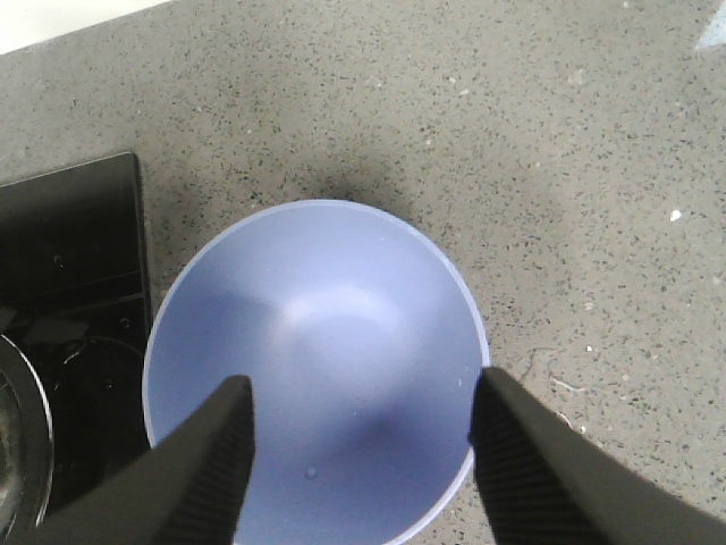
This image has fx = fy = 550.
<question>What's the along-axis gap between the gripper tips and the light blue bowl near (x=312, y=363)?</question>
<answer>16.7 centimeters</answer>
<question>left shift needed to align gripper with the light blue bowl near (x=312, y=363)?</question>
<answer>yes</answer>
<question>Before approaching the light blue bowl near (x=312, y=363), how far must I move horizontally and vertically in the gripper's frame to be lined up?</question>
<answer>2.8 centimeters left; 8.9 centimeters down</answer>
